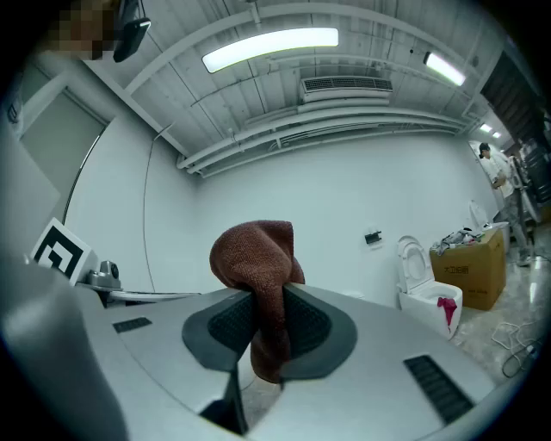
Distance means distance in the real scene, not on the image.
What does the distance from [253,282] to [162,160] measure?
225.0cm

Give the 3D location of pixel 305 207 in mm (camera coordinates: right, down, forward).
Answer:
(368, -154, 1553)

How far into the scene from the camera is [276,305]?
8.8 cm

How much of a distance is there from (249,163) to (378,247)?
2113 millimetres

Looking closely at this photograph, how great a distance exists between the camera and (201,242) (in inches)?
69.37

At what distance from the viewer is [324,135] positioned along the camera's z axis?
169.7 cm

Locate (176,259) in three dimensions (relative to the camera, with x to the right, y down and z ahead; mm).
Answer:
(-1267, 516, 1415)

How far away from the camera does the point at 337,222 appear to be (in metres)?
1.412

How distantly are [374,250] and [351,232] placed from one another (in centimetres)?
34.2

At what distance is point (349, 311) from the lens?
5.6 cm

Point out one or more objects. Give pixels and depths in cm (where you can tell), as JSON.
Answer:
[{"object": "cloth", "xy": [259, 259], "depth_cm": 9.7}, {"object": "red rag", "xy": [445, 307]}]

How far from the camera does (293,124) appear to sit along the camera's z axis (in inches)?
59.61

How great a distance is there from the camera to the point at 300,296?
0.077 metres

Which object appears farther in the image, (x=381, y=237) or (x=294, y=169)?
(x=294, y=169)

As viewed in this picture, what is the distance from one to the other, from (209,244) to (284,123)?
187.1 centimetres

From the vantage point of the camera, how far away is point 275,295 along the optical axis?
0.283 feet

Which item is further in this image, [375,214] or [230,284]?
[375,214]

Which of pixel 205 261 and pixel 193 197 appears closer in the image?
pixel 205 261
